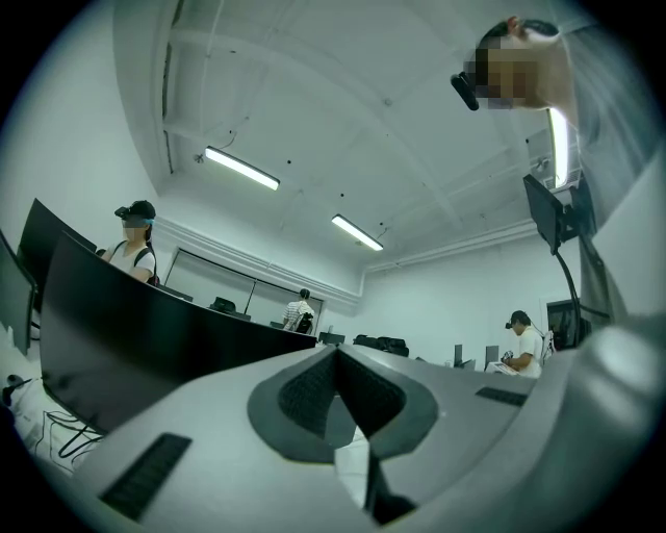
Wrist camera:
How distant is pixel (247, 334) from pixel (324, 284) in m? Answer: Roughly 3.09 metres.
How distant is pixel (402, 220) from pixel (469, 212) in m? Answer: Roughly 1.32 metres.
How distant is pixel (468, 222) from pixel (265, 237) in m? Answer: Roughly 4.16 metres.
